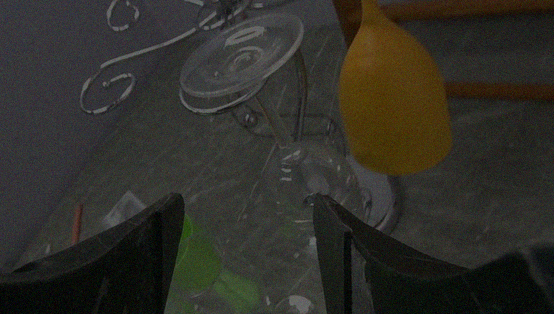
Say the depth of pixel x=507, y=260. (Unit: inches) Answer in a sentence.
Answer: In camera coordinates, pixel x=507, y=260 has a depth of 1.5 inches.
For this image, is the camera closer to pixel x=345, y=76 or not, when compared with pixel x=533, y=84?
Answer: Yes
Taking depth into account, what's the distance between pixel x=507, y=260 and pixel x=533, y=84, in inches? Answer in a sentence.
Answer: Taking depth into account, pixel x=507, y=260 and pixel x=533, y=84 are 21.0 inches apart.
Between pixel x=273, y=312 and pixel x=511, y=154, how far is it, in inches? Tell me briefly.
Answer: Straight-line distance, pixel x=511, y=154 to pixel x=273, y=312: 13.8 inches.
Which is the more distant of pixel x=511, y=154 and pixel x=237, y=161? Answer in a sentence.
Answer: When pixel x=511, y=154 and pixel x=237, y=161 are compared by camera distance, the farther is pixel x=237, y=161.
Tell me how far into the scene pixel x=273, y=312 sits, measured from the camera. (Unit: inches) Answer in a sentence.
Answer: Along the camera's viewing axis, pixel x=273, y=312 is 17.6 inches out.
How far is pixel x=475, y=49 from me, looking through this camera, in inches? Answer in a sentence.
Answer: Judging by eye, pixel x=475, y=49 is 21.5 inches from the camera.
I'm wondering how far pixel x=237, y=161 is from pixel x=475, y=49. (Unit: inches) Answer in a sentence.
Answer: The estimated distance from pixel x=237, y=161 to pixel x=475, y=49 is 16.5 inches.
